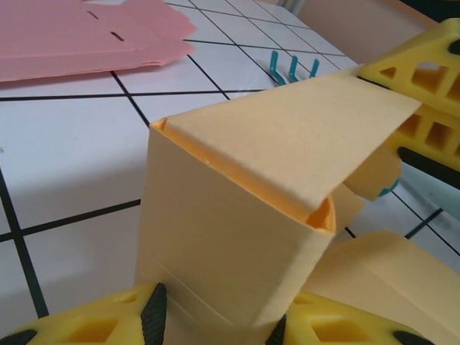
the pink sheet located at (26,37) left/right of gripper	Left
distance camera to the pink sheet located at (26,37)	242 mm
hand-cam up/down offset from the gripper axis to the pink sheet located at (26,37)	Up by 70 mm
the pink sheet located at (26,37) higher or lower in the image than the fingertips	Higher
